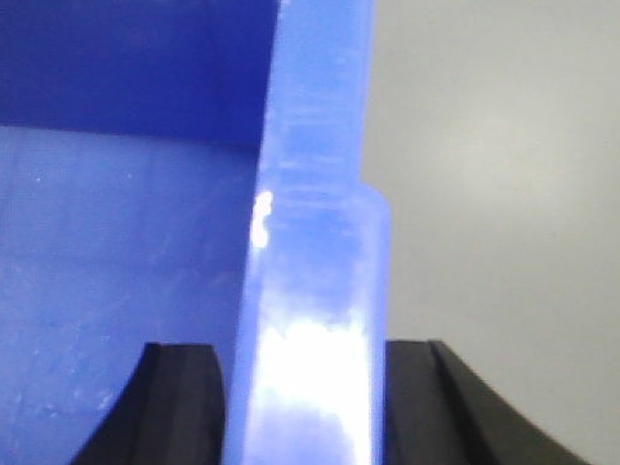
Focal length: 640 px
**Which is at less depth: point (75, 116) or point (182, 56)?
A: point (182, 56) B: point (75, 116)**
A

**Which is at less depth: point (288, 277) or point (228, 240)?
A: point (288, 277) B: point (228, 240)**
A

**Which is at less depth: point (276, 98) or point (137, 237)?
A: point (137, 237) B: point (276, 98)**
B

**Looking at this photo, what's the depth of point (321, 374)?
A: 9.2 centimetres B: 4.4 centimetres C: 2.1 centimetres D: 1.0 centimetres**
A

**Judging from the image, how far is point (321, 374) from point (137, 237)?
A: 20.5 centimetres B: 10.2 centimetres**
A

